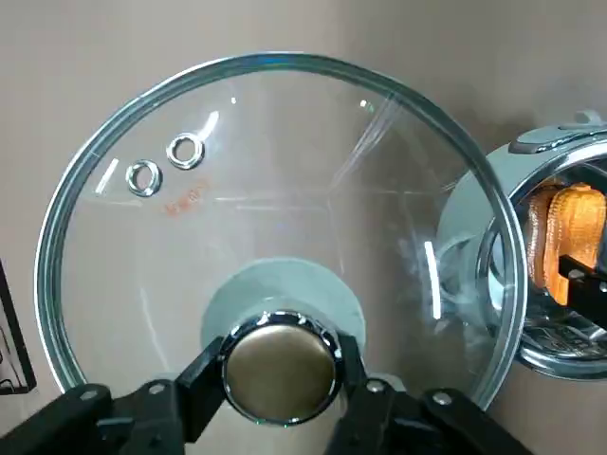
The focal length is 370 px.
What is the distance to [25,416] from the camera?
55.4cm

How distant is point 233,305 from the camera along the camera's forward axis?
5.73 inches

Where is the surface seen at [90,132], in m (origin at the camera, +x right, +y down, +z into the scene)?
(-0.267, -0.125, 0.455)

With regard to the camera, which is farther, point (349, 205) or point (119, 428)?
point (349, 205)

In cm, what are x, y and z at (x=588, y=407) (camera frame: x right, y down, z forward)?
(40.0, 24.6, 51.6)

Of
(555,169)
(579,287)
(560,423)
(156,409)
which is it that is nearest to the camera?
(156,409)

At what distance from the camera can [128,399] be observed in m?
0.105

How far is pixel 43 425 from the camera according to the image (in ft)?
0.291

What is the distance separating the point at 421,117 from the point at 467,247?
13.5 centimetres

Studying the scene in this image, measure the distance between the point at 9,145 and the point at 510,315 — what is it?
1.874ft

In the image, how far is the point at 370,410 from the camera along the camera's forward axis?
3.64 inches

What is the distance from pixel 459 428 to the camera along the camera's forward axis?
0.088 m

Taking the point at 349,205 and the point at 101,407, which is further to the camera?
the point at 349,205

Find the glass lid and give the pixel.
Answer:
[285, 237]

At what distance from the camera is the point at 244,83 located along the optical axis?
191 millimetres

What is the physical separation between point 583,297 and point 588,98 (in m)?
0.233

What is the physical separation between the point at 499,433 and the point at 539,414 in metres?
0.565

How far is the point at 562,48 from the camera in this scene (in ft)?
1.356
